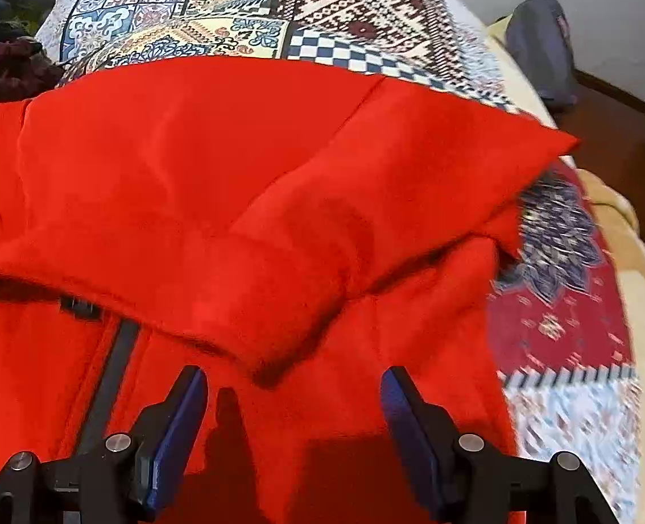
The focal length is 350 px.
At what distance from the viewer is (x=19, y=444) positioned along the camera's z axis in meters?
0.089

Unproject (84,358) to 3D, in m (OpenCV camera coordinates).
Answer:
(-0.105, 0.041, 0.125)

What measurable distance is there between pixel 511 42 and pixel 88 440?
4.792 feet

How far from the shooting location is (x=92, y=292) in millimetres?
132

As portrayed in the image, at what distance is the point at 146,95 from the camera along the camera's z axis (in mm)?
198

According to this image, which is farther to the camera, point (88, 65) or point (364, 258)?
point (88, 65)

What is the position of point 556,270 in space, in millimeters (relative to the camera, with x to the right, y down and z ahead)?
(143, 2, 179)

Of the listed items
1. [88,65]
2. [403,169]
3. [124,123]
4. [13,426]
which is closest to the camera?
[13,426]

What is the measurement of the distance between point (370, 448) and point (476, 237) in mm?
108

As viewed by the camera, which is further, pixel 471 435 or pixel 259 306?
pixel 259 306

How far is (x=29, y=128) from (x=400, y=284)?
0.306 m

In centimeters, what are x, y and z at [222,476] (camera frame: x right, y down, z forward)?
(-3.7, 8.1, 11.1)

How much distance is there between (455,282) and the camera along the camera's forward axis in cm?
15.6

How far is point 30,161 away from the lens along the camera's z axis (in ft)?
0.616

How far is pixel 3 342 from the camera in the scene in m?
0.119

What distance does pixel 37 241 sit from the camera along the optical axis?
12.9 cm

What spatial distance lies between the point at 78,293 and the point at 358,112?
0.609 ft

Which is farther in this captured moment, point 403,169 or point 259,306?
point 403,169

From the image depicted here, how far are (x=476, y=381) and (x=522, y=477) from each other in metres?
0.083

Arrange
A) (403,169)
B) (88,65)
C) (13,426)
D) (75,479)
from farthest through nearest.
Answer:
(88,65)
(403,169)
(13,426)
(75,479)

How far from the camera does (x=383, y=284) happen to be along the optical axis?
0.159 m

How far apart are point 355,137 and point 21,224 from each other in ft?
0.716

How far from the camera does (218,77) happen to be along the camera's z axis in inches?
7.95
